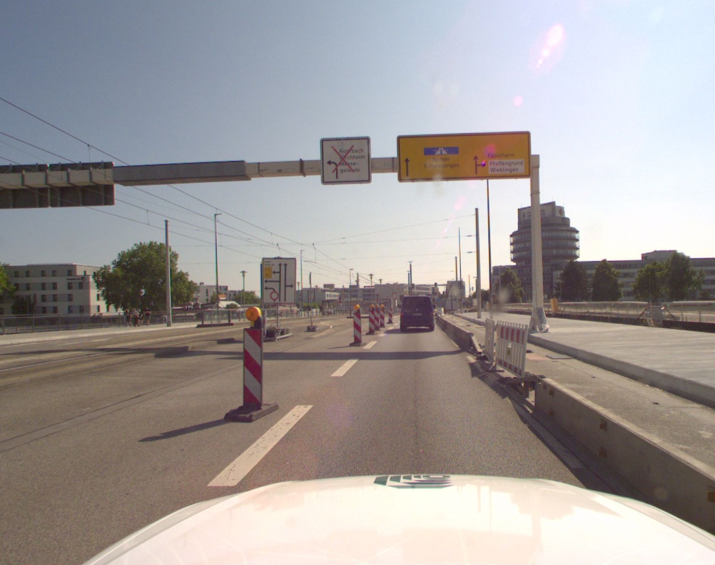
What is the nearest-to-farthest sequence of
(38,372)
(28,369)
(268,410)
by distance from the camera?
(268,410) < (38,372) < (28,369)

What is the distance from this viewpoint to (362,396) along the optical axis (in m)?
7.49

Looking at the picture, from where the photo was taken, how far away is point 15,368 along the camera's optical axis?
36.5ft

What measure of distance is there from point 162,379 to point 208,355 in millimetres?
4092

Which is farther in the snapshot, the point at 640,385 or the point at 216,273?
the point at 216,273

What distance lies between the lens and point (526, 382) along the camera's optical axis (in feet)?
22.4

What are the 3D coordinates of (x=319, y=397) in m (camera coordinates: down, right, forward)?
(1.83, -0.57, 7.55)

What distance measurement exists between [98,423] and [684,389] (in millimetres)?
8799

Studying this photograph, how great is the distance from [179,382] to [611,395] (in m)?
7.72

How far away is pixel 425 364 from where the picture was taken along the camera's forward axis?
11.1 m

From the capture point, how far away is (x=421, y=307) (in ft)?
79.7

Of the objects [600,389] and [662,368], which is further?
[662,368]

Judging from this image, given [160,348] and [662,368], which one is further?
[160,348]

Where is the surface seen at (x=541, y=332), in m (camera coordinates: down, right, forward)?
(2.01, 7.61, 18.38)

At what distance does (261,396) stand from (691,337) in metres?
13.2

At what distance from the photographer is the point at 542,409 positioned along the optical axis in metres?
5.66

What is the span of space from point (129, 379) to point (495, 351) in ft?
24.9

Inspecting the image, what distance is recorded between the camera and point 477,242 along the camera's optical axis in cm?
4053

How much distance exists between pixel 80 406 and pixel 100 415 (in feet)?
2.97

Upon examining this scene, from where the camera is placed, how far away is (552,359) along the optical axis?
11362 mm

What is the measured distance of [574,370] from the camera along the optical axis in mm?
9573

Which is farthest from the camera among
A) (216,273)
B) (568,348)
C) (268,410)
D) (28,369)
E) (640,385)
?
(216,273)

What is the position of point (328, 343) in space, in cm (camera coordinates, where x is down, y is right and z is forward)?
(228, -98, 1771)
